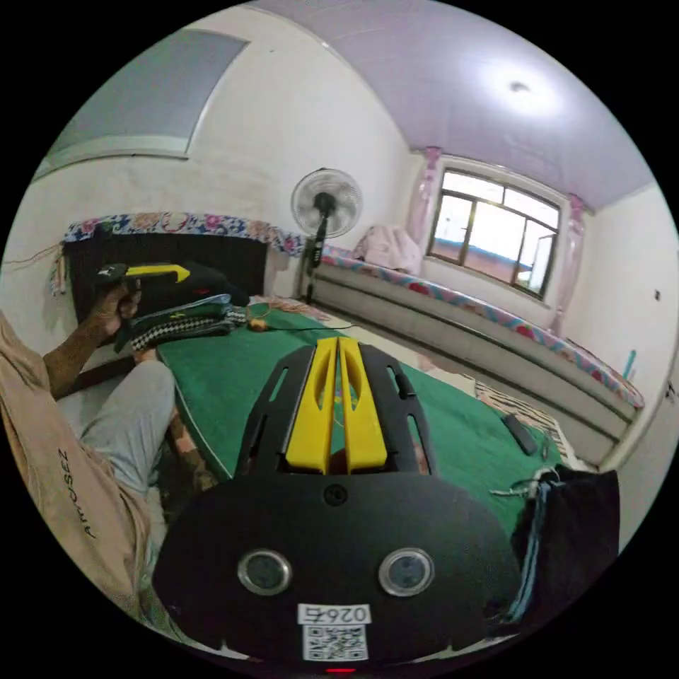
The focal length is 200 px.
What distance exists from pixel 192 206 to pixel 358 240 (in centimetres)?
266.3

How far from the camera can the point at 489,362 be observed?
160.0 cm

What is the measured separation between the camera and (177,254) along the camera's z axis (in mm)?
1098

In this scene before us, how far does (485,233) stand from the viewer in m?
3.193

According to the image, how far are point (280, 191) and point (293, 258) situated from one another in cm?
83.2

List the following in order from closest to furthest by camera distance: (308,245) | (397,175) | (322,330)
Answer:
(322,330), (308,245), (397,175)

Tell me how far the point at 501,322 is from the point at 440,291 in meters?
0.646

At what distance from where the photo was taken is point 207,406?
0.564 metres

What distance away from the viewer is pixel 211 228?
1229mm

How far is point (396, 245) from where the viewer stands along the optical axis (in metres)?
3.082

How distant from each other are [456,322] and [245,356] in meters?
1.761

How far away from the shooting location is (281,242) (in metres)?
1.888

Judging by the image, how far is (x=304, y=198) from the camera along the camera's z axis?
1.487 meters

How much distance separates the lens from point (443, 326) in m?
1.766

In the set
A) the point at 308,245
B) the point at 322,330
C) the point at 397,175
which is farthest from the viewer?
the point at 397,175

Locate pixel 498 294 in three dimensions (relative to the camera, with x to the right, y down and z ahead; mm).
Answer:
(3226, -998, 3292)

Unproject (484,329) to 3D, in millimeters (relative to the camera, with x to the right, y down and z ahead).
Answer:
(1311, -128, 1571)

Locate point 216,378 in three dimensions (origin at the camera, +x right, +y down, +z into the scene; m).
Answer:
(-0.506, 0.143, 0.701)

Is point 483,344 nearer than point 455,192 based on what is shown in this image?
Yes

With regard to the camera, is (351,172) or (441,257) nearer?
(351,172)

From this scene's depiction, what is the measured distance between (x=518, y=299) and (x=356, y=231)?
139.75 inches

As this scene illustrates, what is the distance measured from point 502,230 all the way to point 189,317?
5183 mm
